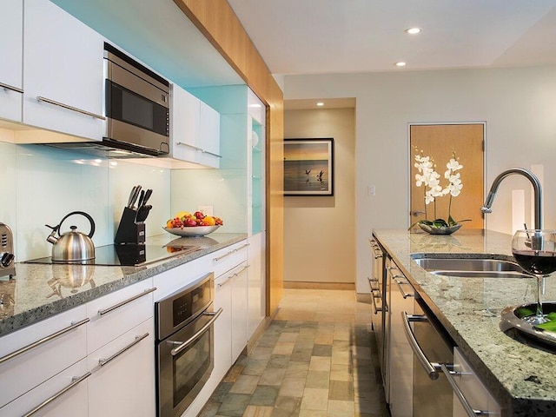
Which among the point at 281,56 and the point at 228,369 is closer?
the point at 228,369

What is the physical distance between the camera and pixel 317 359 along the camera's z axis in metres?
3.21

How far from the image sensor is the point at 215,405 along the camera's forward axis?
97.1 inches

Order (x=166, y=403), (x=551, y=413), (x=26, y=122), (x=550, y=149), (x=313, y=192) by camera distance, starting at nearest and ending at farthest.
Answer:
1. (x=551, y=413)
2. (x=26, y=122)
3. (x=166, y=403)
4. (x=550, y=149)
5. (x=313, y=192)

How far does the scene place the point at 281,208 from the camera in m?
4.49

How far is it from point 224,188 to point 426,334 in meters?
2.35

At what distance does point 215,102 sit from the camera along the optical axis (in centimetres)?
343

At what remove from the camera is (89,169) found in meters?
2.33

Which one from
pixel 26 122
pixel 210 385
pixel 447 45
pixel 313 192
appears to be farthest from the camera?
pixel 313 192

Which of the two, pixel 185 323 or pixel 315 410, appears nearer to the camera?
pixel 185 323

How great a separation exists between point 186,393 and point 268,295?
203 centimetres

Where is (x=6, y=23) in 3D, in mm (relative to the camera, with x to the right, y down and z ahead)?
(-805, -550, 1323)

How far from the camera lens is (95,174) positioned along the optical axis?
7.83 ft

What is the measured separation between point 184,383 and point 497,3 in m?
2.73

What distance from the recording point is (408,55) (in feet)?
12.0

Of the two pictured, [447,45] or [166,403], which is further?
[447,45]

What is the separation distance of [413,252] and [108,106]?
150 cm

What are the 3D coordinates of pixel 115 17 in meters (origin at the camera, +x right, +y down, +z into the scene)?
(-0.78, -0.91, 2.14)

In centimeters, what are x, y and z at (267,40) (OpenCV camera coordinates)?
(-8, -124, 330)

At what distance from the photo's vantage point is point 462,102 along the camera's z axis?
4.86 metres

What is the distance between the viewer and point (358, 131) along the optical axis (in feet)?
16.3

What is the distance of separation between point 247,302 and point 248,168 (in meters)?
1.00

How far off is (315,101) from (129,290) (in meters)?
4.01
